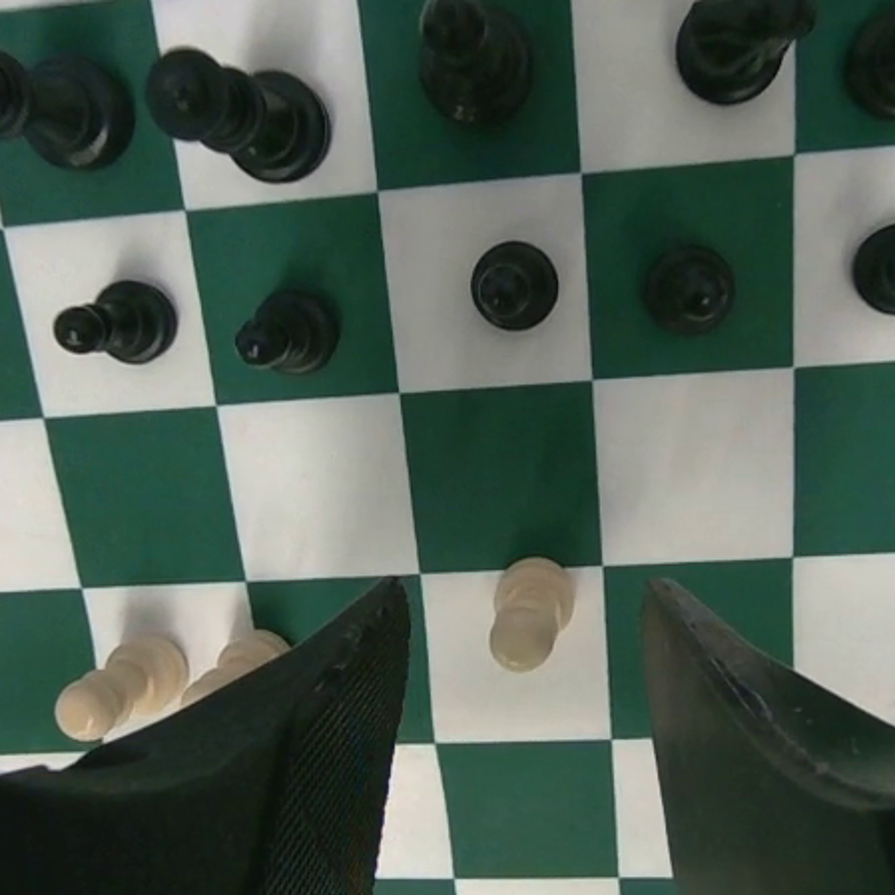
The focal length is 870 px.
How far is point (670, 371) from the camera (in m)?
0.16
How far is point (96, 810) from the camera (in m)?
0.04
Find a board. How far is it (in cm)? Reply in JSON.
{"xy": [830, 459], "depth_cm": 16.2}
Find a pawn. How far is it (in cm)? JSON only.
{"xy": [120, 327], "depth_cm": 15.5}
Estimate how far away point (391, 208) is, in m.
0.16
